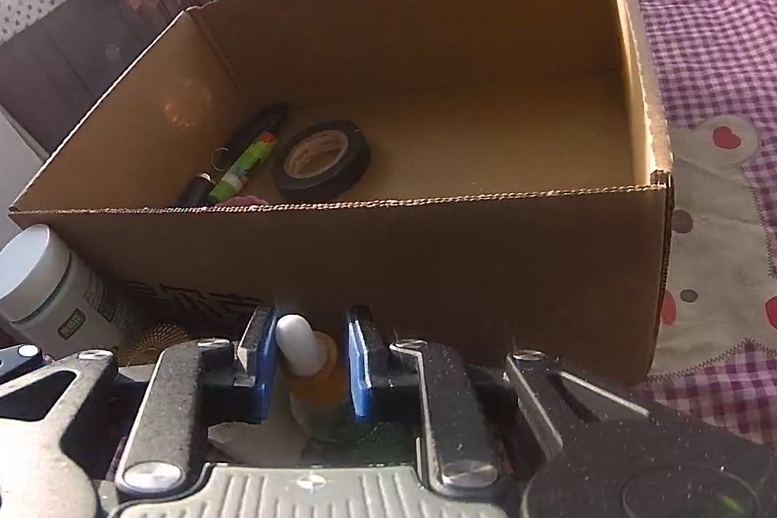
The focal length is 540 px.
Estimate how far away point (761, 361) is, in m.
0.143
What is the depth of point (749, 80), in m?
0.232
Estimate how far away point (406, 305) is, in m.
0.174
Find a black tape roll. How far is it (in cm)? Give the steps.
Location: (326, 157)
Edges: (279, 190), (363, 136)
Span in pixels = sqrt((363 - 279)**2 + (190 - 136)**2) = 100 px
True span ~ 6.1 cm
Depth = focal length * true span / span in pixels = 540 * 6.1 / 100 = 32.9 cm
